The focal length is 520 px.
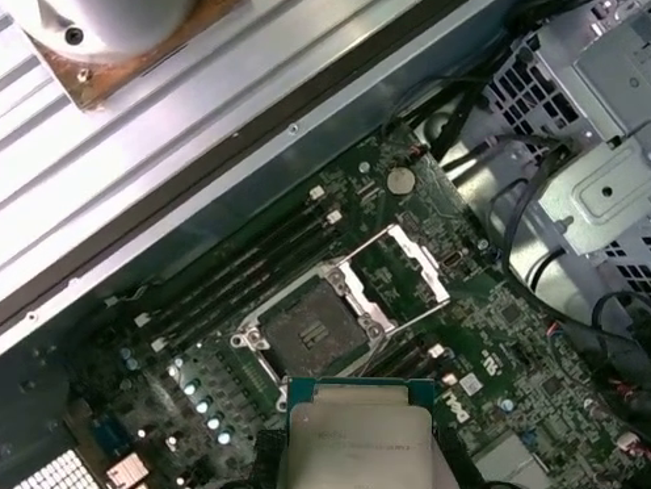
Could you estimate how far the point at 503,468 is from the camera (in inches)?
13.93

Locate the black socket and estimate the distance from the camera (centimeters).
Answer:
[311, 320], 36.6 centimeters

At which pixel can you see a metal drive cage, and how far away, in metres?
(629, 176), 0.292 metres

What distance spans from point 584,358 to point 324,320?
0.19 meters

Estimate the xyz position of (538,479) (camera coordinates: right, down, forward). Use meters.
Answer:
(0.147, 0.162, 0.355)

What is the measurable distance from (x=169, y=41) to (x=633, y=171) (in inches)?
12.93

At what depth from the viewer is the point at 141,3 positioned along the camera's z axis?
351 mm

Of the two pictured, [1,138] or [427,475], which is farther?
[1,138]

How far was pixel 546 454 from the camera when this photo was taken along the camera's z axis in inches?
14.32

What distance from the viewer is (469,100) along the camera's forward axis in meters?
0.38

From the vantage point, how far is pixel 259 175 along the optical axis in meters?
0.29

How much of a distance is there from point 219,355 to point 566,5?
1.007 feet

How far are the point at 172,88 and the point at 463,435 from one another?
33.6cm

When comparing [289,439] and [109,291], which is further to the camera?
[109,291]

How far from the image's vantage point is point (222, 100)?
40.1 cm

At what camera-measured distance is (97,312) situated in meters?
0.32

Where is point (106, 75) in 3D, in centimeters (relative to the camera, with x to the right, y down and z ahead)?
(-16.5, -12.7, 39.2)

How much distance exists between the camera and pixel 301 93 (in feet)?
0.74

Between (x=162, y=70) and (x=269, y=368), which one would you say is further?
(x=162, y=70)

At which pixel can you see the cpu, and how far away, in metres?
(352, 467), 0.153 metres
